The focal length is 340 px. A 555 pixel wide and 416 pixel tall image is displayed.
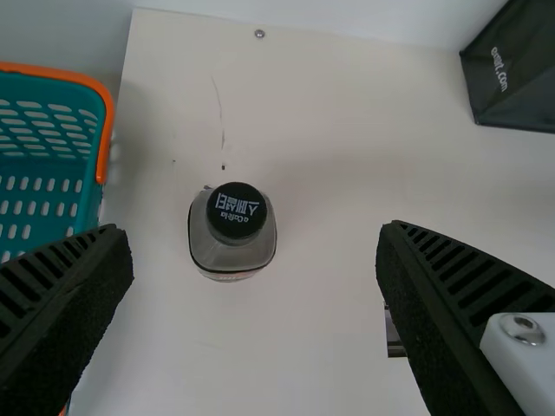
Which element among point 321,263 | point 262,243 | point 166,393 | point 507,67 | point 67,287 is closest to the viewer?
point 67,287

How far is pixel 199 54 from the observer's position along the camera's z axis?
0.440 m

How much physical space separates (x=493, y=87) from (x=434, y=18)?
12.5 centimetres

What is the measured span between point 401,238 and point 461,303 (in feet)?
0.099

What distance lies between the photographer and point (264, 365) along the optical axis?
340 millimetres

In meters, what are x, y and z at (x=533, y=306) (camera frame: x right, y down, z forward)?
(0.054, 0.022, 0.071)

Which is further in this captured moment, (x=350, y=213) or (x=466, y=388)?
(x=350, y=213)

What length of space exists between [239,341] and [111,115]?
25.8 cm

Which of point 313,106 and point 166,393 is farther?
point 313,106

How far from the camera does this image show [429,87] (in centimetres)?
48.9

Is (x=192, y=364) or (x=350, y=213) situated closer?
(x=192, y=364)

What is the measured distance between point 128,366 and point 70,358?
283mm

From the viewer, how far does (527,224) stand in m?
0.447

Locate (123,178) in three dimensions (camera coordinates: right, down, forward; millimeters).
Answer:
(-171, -26, 373)

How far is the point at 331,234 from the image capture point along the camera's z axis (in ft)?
1.295

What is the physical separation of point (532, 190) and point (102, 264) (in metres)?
0.549

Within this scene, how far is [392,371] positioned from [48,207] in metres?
0.506

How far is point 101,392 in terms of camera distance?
0.309 m

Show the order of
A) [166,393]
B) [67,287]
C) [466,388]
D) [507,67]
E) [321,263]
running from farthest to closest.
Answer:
1. [507,67]
2. [321,263]
3. [166,393]
4. [67,287]
5. [466,388]

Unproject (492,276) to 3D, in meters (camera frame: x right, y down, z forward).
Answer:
(0.051, 0.017, 0.079)

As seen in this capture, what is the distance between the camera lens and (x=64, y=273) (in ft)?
0.288

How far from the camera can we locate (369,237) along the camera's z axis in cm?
40.2

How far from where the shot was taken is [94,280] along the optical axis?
0.091 m
